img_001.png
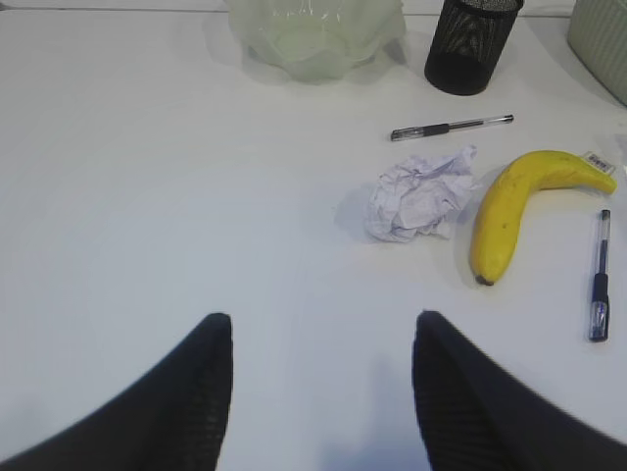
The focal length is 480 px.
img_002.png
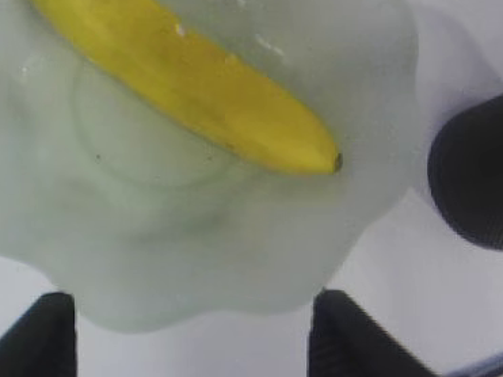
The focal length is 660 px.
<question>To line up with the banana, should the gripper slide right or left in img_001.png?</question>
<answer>right</answer>
